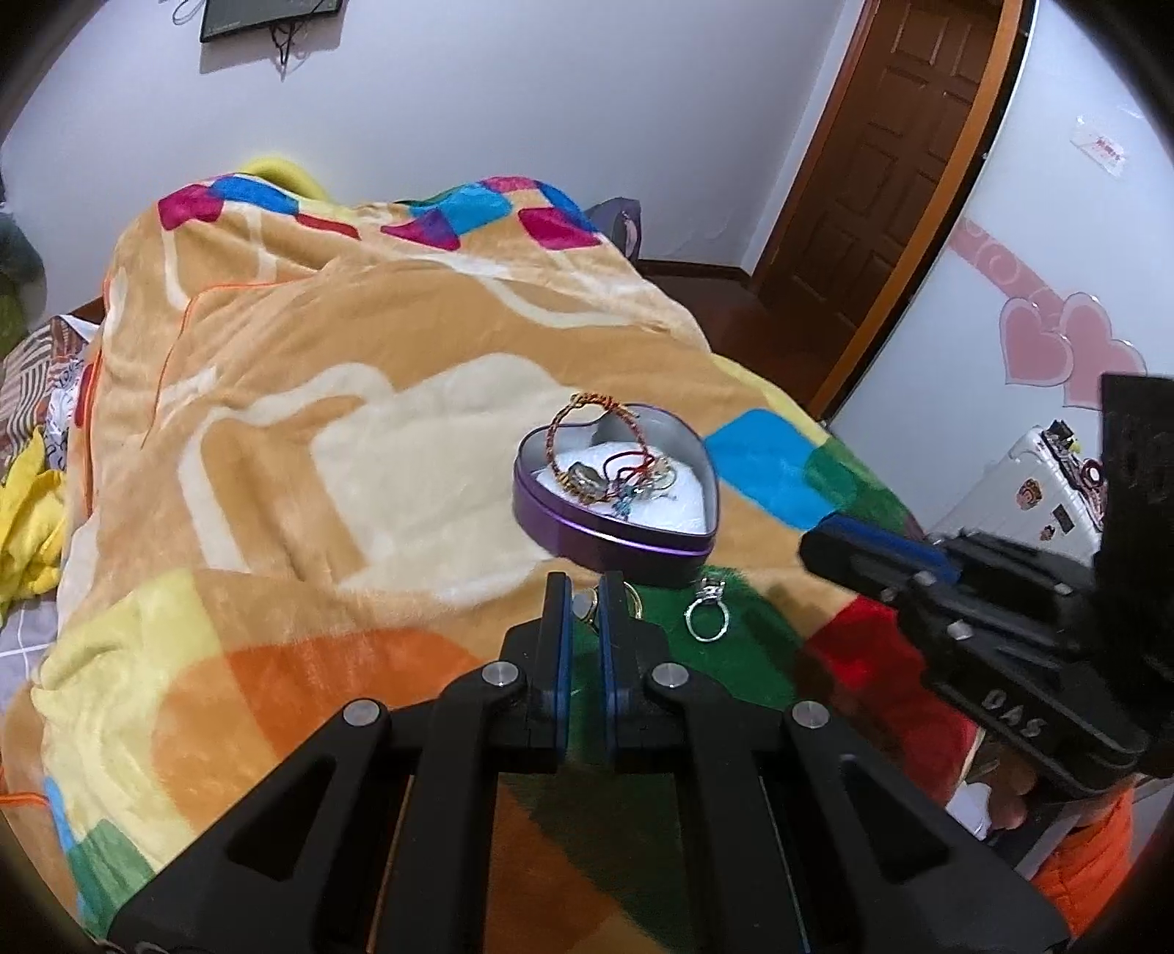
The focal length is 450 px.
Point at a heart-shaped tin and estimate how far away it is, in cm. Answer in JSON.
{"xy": [615, 530], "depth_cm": 18.9}
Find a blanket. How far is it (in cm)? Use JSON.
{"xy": [294, 456], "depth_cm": 20.2}
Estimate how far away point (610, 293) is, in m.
0.578
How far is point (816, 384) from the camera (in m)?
1.644
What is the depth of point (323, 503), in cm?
19.4
